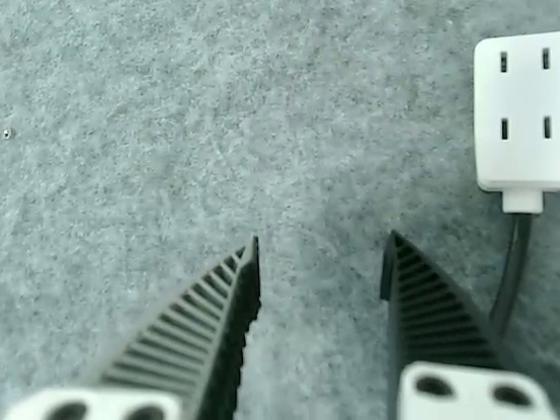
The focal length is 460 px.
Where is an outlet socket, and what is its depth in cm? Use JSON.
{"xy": [525, 111], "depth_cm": 14.2}
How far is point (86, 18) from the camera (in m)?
0.235
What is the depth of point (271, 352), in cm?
16.0
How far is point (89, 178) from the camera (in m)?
0.203
